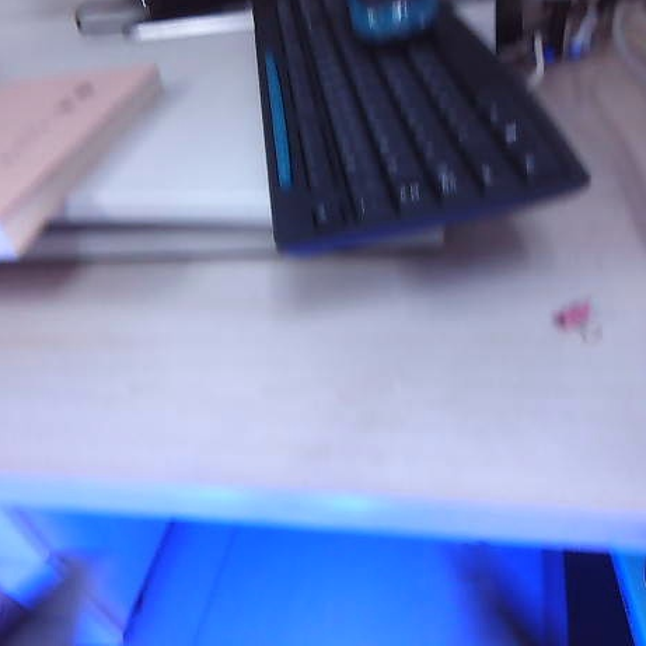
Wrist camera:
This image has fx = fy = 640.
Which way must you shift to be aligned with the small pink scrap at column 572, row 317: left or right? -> right
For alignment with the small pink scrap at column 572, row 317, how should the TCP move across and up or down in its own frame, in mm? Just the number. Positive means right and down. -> [120, 89]
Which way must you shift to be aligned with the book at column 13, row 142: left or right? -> left
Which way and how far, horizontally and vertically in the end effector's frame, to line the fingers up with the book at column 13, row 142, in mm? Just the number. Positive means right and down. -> [-214, 46]
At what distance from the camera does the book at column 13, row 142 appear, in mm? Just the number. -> 422
